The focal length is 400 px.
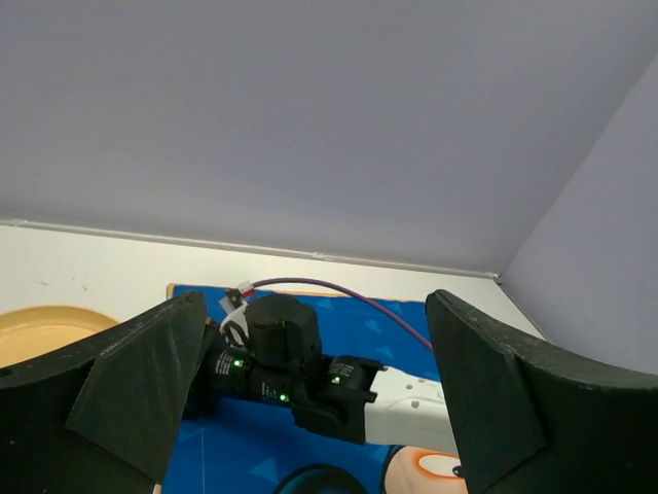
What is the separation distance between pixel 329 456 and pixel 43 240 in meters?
0.550

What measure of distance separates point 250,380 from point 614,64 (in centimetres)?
91.0

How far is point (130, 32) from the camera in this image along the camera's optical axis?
559 millimetres

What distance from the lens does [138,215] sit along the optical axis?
72.4cm

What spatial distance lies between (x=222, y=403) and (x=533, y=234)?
34.61 inches

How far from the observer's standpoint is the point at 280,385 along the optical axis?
1.354ft

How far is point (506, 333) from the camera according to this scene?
0.099 metres

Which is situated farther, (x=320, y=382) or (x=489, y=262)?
(x=489, y=262)

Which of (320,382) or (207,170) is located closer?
(320,382)

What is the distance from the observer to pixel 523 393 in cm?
7.8

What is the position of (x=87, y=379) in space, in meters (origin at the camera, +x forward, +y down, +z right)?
(0.079, 0.025, -0.048)

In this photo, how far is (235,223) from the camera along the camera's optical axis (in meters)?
0.788

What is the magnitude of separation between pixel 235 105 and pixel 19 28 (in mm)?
291

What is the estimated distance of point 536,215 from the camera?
1001 mm

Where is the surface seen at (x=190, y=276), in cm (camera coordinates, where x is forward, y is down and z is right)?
(68.1, 4.0, -24.0)

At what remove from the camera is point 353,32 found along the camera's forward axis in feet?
2.088

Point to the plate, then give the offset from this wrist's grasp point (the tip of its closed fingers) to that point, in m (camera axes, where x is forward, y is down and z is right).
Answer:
(41, 331), offset (0.347, 0.082, -0.357)

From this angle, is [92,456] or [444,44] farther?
[444,44]
